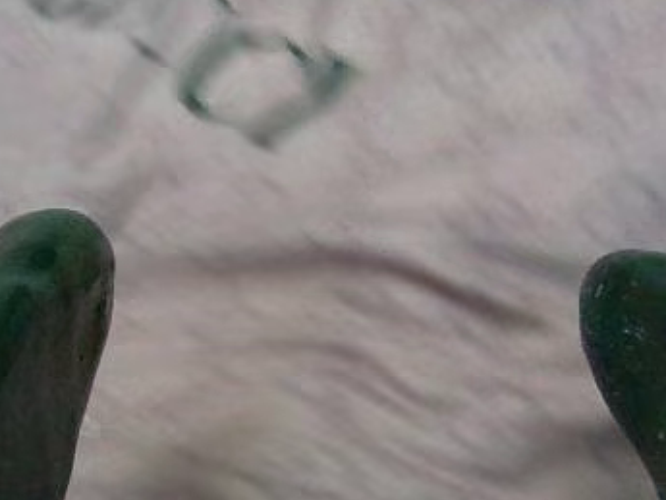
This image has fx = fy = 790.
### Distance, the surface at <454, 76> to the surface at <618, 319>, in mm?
approximately 143mm

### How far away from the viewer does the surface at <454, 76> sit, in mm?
approximately 226mm

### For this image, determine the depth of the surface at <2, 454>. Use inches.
approximately 2.6in

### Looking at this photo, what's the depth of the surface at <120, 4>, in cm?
approximately 25.6cm

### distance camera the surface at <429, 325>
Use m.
approximately 0.164m

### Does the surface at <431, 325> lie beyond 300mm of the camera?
nope

